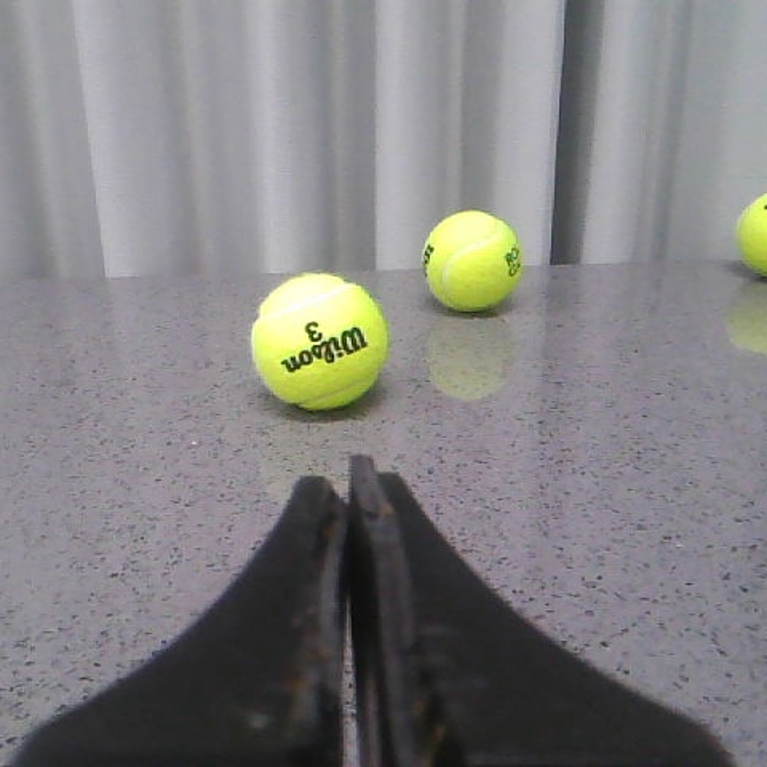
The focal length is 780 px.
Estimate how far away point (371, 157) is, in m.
0.645
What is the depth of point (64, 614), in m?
0.255
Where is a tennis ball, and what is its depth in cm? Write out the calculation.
Location: (320, 336)
Opposite edges: (258, 314), (379, 369)
Span in pixels = √((379 - 258)² + (369 - 314)²) = 133 px
Real span ≈ 6.5 cm
Depth = focal length × real span / span in pixels = 780 × 6.5 / 133 = 38.1 cm
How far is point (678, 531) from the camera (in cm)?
28.8
